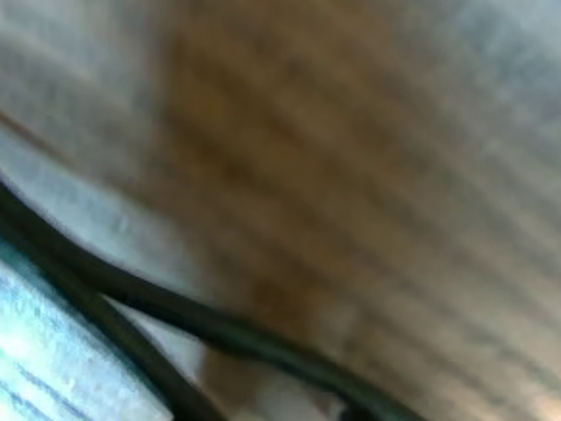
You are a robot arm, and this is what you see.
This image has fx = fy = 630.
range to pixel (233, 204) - 8.6 centimetres
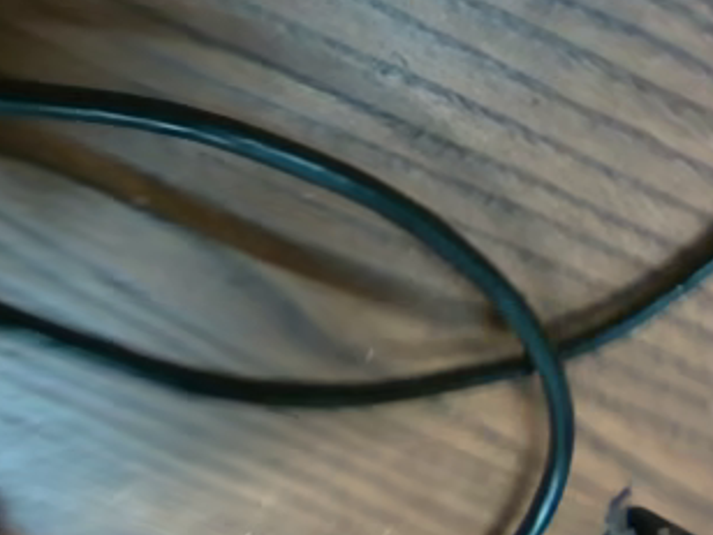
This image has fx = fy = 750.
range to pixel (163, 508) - 15.4 centimetres
